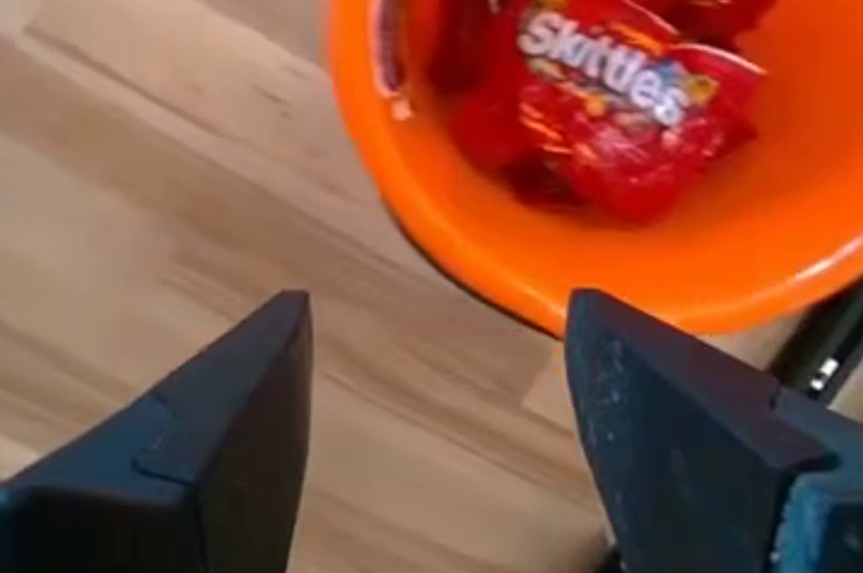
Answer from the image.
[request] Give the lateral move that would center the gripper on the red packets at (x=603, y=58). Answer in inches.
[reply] 2.3 in right
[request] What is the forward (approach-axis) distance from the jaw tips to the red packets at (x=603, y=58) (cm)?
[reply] 14.3 cm
